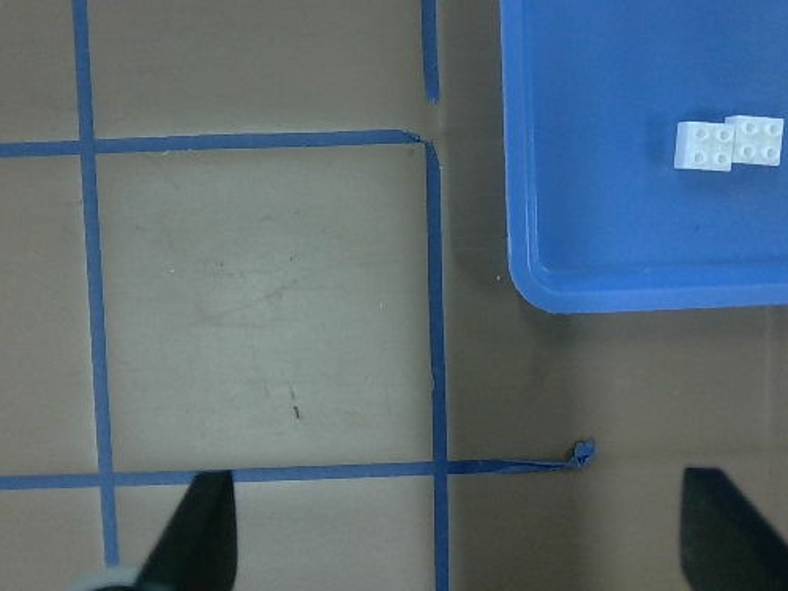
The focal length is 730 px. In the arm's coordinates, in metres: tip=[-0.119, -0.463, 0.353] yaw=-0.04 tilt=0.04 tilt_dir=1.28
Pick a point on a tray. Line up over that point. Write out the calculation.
Tray: at (607, 245)
Where the gripper would land: (418, 261)
Offset right in the picture ≈ 0.135 m
Offset up in the picture ≈ 0.009 m
Picture right, in the arm's axes = (cos(yaw), sin(yaw)) = (cos(-0.04), sin(-0.04)) = (0.999, -0.040)
Picture up, in the arm's axes = (-sin(yaw), cos(yaw)) = (0.040, 0.999)
Move = offset right · picture right + offset up · picture up = 0.135 · (0.999, -0.040) + 0.009 · (0.040, 0.999) = (0.135, 0.004) m
New position = tip + move = (-0.119, -0.463) + (0.135, 0.004) = (0.016, -0.459) m
Distance to move = √(0.135² + 0.004²) = 0.135 m
Already lined up (within 0.02 m)? 0.135 ≥ 0.02, so no
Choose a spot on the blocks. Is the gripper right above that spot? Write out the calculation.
Blocks: at (728, 144)
Where the gripper would land: (418, 261)
Offset right in the picture ≈ 0.211 m
Offset up in the picture ≈ 0.080 m
Picture right, in the arm's axes = (cos(yaw), sin(yaw)) = (cos(-0.04), sin(-0.04)) = (0.999, -0.040)
Picture up, in the arm's axes = (-sin(yaw), cos(yaw)) = (0.040, 0.999)
Move = offset right · picture right + offset up · picture up = 0.211 · (0.999, -0.040) + 0.080 · (0.040, 0.999) = (0.214, 0.071) m
New position = tip + move = (-0.119, -0.463) + (0.214, 0.071) = (0.095, -0.392) m
Distance to move = √(0.214² + 0.071²) = 0.225 m
Lined up (within 0.02 m)? 0.225 ≥ 0.02, so no
